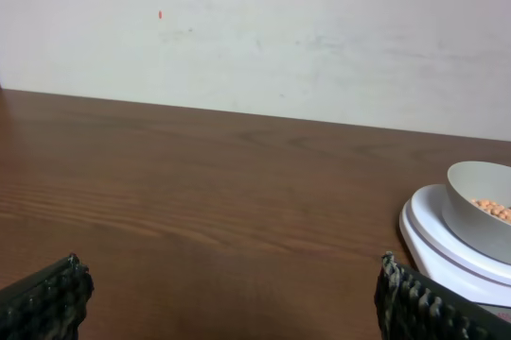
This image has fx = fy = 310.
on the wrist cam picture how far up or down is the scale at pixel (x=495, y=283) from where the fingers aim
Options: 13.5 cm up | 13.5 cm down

13.5 cm down

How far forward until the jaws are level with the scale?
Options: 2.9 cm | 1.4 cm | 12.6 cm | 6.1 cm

12.6 cm

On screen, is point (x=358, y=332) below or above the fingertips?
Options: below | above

below

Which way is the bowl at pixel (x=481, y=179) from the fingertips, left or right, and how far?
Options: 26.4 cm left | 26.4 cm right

26.4 cm right

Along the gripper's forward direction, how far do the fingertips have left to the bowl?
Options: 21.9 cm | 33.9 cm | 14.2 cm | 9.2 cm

21.9 cm

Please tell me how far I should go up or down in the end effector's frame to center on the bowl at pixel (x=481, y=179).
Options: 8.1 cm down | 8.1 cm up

8.1 cm down

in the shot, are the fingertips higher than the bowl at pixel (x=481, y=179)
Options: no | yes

no

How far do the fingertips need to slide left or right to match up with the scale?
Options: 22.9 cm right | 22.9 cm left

22.9 cm right

